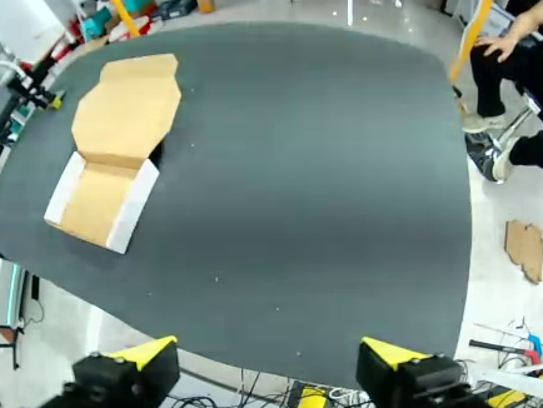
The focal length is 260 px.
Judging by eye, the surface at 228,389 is 81.6 cm from the camera.
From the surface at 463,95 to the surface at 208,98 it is 184.9 cm.
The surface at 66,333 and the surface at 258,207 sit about 149.0 cm from each other.
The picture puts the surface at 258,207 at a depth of 35.7 cm.
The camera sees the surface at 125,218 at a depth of 33.8 cm.
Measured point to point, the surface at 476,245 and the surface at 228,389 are 135.0 cm apart.
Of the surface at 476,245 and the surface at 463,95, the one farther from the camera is the surface at 463,95.
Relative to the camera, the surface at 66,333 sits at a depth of 101.3 cm.
